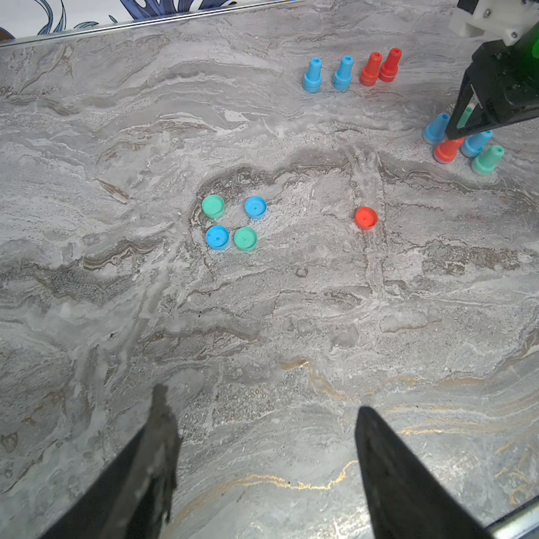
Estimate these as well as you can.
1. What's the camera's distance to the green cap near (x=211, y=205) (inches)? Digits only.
14.2
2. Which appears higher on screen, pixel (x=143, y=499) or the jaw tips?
the jaw tips
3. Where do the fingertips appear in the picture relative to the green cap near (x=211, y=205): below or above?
below
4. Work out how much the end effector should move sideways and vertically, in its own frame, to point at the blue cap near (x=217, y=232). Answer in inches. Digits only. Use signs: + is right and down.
(-2.2, 1.8)
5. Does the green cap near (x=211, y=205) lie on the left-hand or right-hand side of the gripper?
left
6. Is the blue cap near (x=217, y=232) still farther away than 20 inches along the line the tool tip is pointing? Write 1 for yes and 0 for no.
0
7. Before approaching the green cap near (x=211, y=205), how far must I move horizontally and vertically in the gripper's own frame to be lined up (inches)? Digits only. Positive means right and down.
(-2.6, 1.0)
